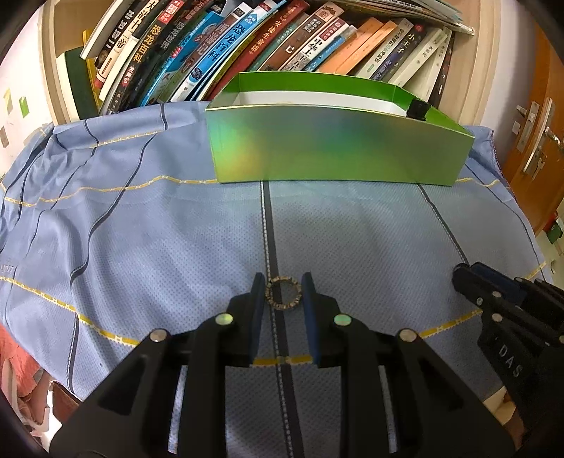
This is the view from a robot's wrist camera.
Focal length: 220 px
Looking at this photo, what's the depth of pixel (429, 72)?
=> 25.9 cm
Camera-to-pixel (308, 121) range?
=> 15.3 cm
What's the camera's distance to pixel (157, 202)?
=> 17.7 cm
Guess how far pixel (278, 118) is from the lens.
=> 15.1 cm
Checking: how far is pixel (254, 310) from my camera right now?
=> 8.6 cm
What's the z-distance of pixel (115, 109) from the camera?
=> 25.2 cm
camera to pixel (423, 243) distance pls
=> 15.3 cm
